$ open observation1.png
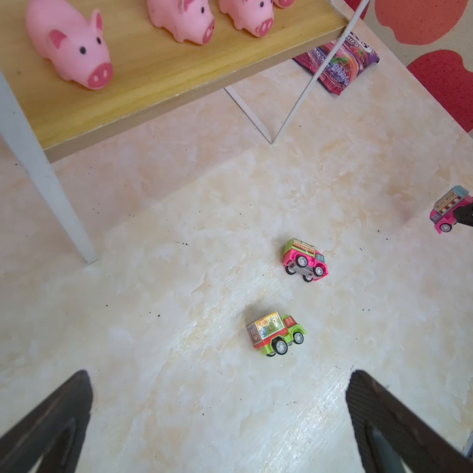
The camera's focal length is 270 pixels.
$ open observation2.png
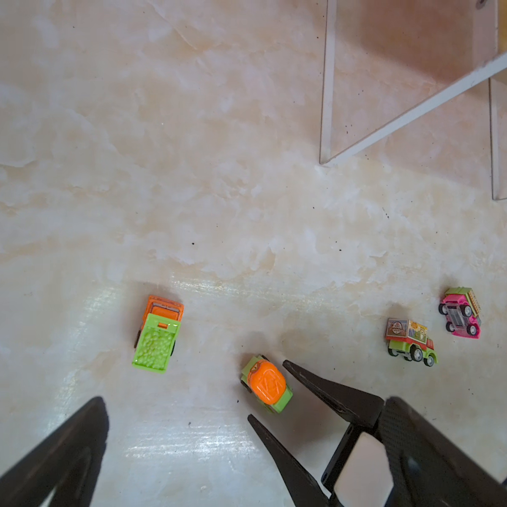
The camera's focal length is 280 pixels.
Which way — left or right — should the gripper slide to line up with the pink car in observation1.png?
Right.
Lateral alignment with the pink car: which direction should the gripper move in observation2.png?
Right.
